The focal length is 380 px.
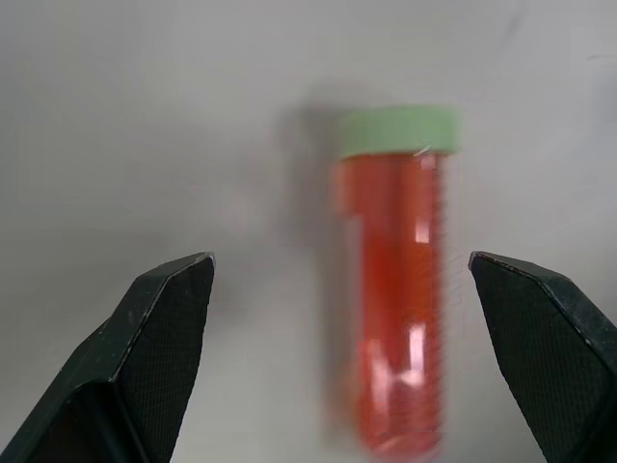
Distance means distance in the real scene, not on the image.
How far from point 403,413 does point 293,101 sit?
10.8 cm

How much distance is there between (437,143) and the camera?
108 millimetres

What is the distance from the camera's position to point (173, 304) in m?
0.074

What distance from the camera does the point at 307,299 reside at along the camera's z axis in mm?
131

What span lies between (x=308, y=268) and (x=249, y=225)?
2.5cm

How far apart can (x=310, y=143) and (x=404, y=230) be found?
44mm

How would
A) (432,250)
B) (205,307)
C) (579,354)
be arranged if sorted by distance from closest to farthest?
(579,354), (205,307), (432,250)

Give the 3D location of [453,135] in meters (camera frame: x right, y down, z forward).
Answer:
(0.043, -0.029, 0.112)

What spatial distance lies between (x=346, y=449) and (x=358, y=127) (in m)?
0.112

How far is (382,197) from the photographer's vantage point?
0.374 feet

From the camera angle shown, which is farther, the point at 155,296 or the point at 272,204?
the point at 272,204

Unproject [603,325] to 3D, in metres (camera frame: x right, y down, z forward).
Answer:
(0.049, 0.015, 0.062)

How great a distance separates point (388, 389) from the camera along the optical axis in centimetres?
11.8

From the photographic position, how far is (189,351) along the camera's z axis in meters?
0.082

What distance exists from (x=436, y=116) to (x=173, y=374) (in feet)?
0.310

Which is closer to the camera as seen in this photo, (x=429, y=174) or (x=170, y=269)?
(x=170, y=269)

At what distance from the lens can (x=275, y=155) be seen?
128 millimetres

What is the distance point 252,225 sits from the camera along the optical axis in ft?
0.417

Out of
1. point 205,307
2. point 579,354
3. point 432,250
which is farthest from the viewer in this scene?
point 432,250

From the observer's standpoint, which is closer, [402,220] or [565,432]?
[565,432]

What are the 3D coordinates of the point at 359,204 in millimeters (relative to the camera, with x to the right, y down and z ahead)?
(16, -9, 117)

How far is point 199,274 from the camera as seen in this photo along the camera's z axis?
0.090m
